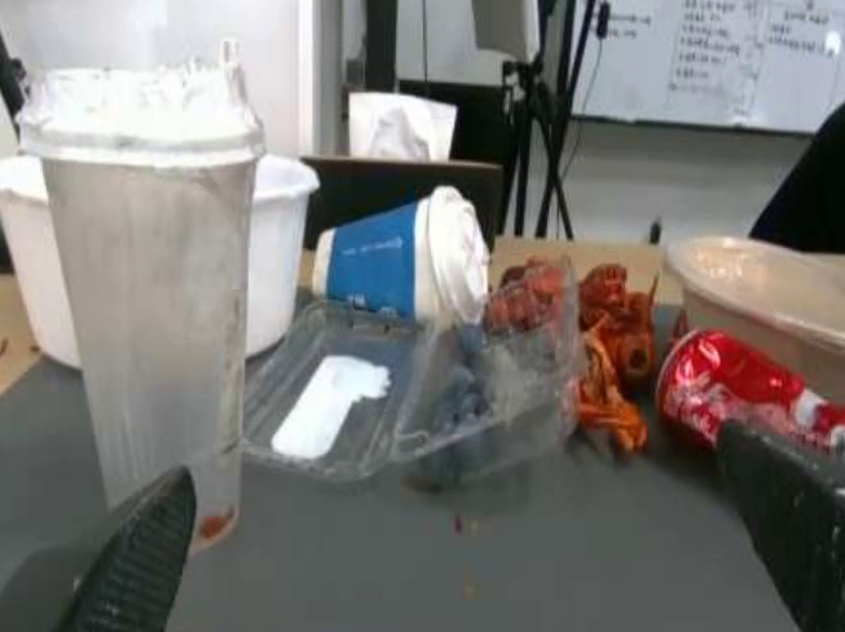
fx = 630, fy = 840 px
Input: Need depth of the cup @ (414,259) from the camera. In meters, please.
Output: 0.489 meters
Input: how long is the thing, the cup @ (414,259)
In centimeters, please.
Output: 13.8 centimeters
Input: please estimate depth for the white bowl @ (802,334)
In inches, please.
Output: 13.2 inches
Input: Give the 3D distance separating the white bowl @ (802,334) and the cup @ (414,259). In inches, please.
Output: 10.3 inches
